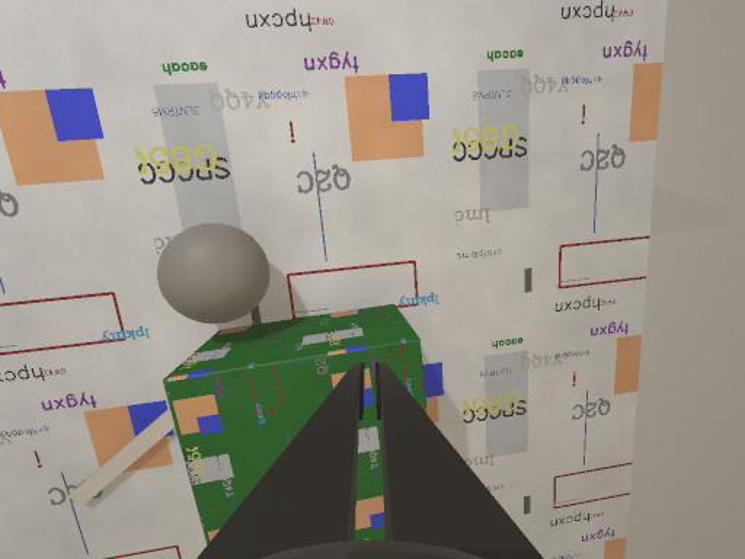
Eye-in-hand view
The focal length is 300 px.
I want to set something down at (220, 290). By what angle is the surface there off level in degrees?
Approximately 24 degrees
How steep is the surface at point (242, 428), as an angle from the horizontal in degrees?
Approximately 0 degrees
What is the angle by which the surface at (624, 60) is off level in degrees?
Approximately 0 degrees
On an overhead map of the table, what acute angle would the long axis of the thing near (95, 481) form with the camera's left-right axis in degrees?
Approximately 40 degrees
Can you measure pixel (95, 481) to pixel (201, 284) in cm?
Approximately 18.7 centimetres
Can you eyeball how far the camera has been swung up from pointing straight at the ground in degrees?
Approximately 12 degrees
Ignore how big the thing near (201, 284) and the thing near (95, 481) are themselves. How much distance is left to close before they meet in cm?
Approximately 6.7 centimetres
